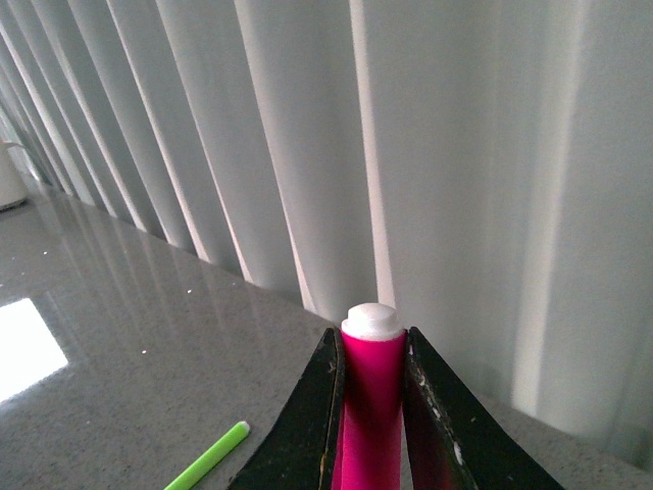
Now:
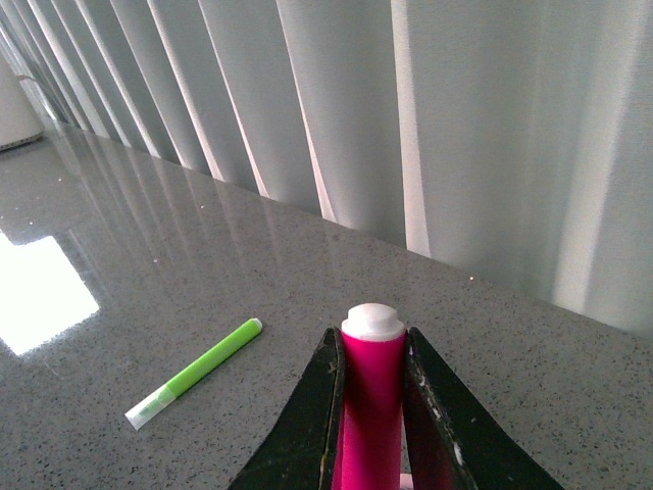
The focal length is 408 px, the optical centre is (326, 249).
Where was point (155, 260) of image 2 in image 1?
[144, 351]
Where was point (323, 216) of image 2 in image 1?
[305, 307]
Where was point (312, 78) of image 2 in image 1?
[295, 195]
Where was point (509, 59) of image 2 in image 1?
[462, 204]
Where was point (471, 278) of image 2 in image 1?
hidden
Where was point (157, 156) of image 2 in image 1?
[143, 230]
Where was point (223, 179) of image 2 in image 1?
[209, 259]
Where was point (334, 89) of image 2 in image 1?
[314, 204]
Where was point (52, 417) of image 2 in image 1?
out of view
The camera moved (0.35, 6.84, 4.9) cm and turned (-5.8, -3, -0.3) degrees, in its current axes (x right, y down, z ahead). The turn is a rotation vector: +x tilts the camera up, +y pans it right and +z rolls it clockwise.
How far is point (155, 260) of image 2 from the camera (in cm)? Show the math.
Same point in image 1: (144, 351)
Lens distortion: small
With the camera's turn undone = (144, 351) rotated by (5.8, 3, 0.3) degrees = (172, 306)
Disparity in y = 306 - 260 = 46 px
Pixels from centre = 306 - 249 = 57 px
Depth = (focal length * move down - pixels from centre * move ahead) / disparity = (408 * 6.84 - 57 * 4.9) / 46 = (2790.72 - 279.3) / 46 = 2511.42 / 46 = 54.6 cm
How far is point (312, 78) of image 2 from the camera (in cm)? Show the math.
Same point in image 1: (295, 195)
Lens distortion: small
With the camera's turn undone = (295, 195) rotated by (5.8, 3, 0.3) degrees = (316, 152)
Disparity in y = 152 - 78 = 74 px
Pixels from centre = 152 - 249 = -97 px
Depth = (focal length * move down - pixels from centre * move ahead) / disparity = (408 * 6.84 - (-97) * 4.9) / 74 = (2790.72 - (-475.3)) / 74 = 3266.02 / 74 = 44.1 cm
